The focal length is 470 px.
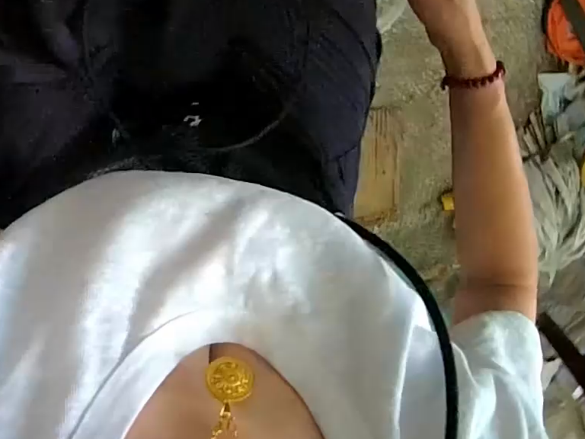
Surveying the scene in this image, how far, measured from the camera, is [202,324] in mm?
206

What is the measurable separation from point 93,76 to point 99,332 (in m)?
0.212

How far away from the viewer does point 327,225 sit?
0.247m

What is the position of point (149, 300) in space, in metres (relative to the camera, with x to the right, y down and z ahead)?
(-0.060, 0.036, 0.197)

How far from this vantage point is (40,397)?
14.8 cm

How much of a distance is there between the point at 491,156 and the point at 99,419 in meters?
0.304

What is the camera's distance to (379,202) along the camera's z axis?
0.893 metres

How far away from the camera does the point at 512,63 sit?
792 mm

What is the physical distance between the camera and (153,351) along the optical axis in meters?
0.185

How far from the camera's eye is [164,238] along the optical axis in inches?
8.52

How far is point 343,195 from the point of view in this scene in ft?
1.556

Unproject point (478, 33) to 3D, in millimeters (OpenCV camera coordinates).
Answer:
(144, -122, 304)

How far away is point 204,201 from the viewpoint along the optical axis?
0.777 feet

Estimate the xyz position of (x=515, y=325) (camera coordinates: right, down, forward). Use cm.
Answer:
(17.0, 8.1, 31.5)
